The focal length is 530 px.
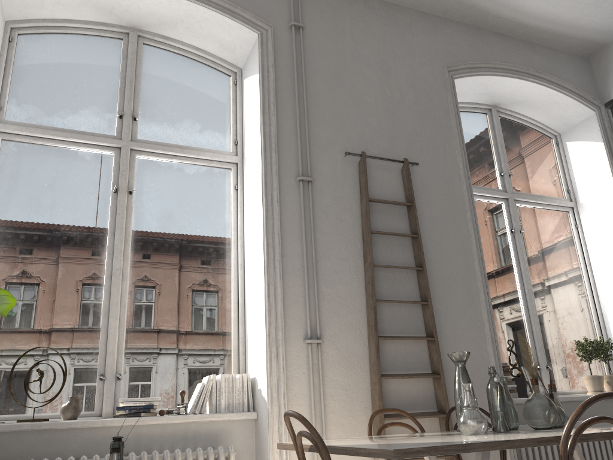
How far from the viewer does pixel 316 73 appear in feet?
13.9

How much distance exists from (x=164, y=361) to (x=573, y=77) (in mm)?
4928

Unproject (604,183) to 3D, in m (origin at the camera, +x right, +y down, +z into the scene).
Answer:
(3.00, -0.51, 5.34)

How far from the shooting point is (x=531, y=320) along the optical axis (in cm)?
489

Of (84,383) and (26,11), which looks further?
(26,11)

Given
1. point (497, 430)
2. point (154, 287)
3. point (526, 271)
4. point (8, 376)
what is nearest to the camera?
point (497, 430)

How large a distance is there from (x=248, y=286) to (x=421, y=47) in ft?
8.92

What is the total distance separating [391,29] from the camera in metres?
4.74

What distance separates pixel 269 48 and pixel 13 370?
2.84 metres

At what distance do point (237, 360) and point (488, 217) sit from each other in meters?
2.85

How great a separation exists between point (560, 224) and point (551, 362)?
4.82 ft

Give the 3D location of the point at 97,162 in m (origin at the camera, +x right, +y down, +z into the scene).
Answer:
(-1.51, -0.52, 3.85)

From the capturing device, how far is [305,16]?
439 cm

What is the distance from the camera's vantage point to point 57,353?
123 inches

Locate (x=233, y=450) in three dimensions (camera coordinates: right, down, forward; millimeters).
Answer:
(-435, 1293, 3177)

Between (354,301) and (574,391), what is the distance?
2578 millimetres

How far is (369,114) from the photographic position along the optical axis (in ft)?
14.2

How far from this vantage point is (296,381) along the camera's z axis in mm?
3357

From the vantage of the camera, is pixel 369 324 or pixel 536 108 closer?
pixel 369 324

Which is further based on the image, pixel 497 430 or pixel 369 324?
pixel 369 324

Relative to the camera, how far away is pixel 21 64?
387 centimetres

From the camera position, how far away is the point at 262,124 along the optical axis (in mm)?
3872

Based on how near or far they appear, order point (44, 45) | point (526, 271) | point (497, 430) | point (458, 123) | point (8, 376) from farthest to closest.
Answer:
point (526, 271)
point (458, 123)
point (44, 45)
point (8, 376)
point (497, 430)
